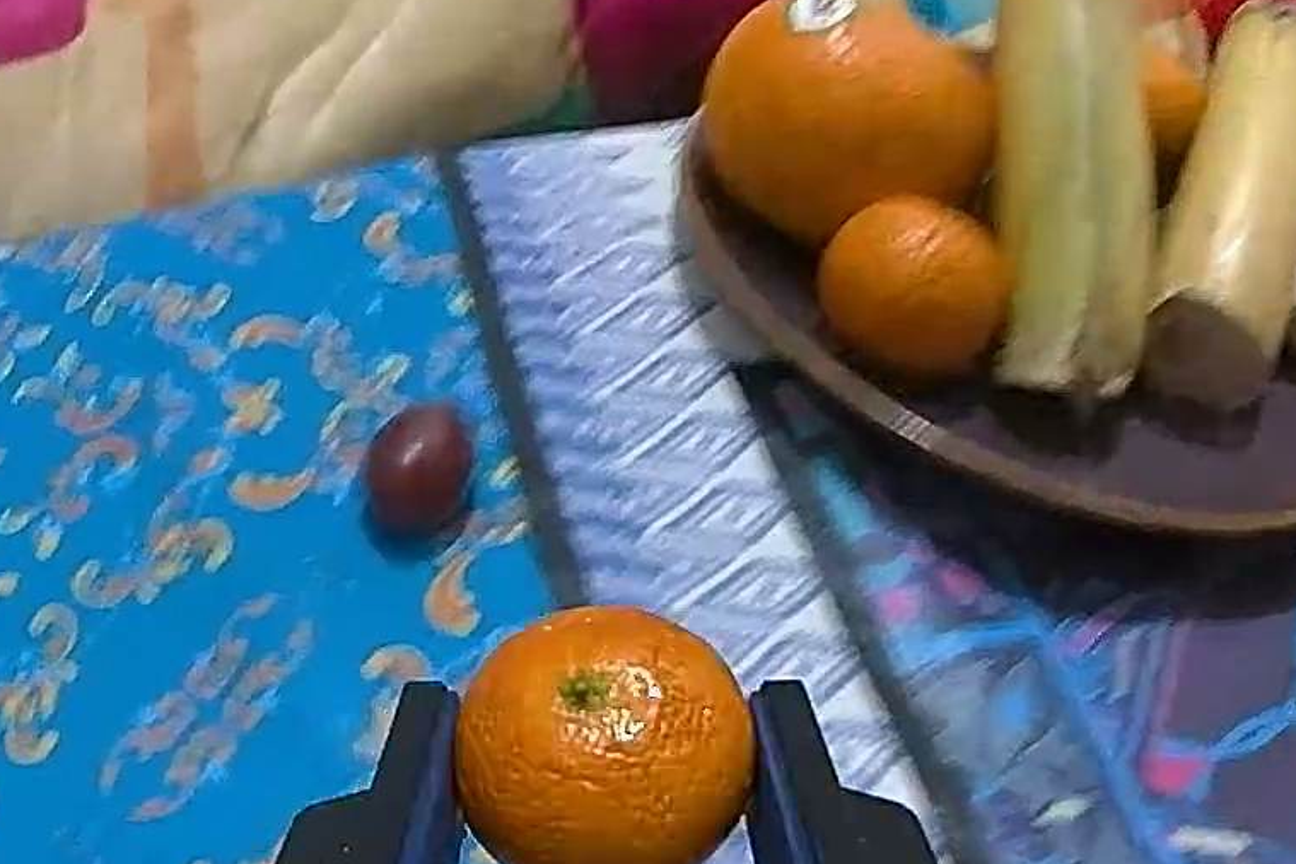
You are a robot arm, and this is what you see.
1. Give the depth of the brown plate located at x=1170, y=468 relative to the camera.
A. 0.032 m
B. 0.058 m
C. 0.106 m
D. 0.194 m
D. 0.194 m
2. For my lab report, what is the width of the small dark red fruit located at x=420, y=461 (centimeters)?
1.9 cm
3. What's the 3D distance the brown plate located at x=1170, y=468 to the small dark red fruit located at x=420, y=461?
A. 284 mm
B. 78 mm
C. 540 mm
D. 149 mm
D. 149 mm
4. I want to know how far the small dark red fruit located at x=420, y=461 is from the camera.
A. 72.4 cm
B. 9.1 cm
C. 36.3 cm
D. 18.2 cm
D. 18.2 cm
